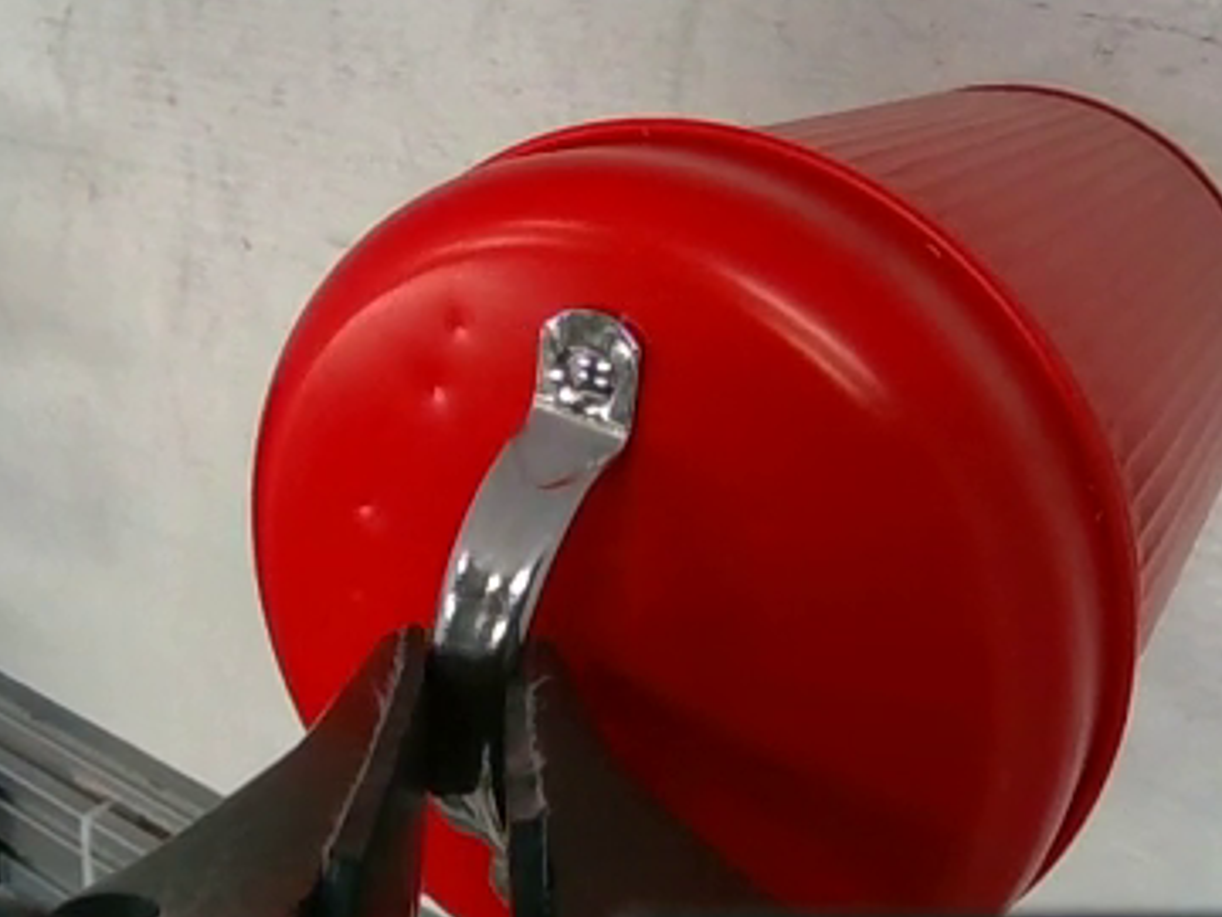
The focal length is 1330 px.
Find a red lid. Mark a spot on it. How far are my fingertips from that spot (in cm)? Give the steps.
Where the fingertips would meet: at (474, 660), depth ~ 14.9 cm
Red lid: at (836, 609), depth ~ 13.3 cm
Forward = object depth - fingertip depth = 13.3 - 14.9 = -1.6 cm
Right of the fingertips ~ 3.7 cm
Down from the fingertips ~ -0.7 cm
Distance = sqrt(forward**2 + right**2 + down**2) = sqrt((-1.6)**2 + 3.7**2 + (-0.7)**2) = 4.1 cm
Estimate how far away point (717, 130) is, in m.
0.145
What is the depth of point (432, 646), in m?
0.139
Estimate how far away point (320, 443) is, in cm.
16.0
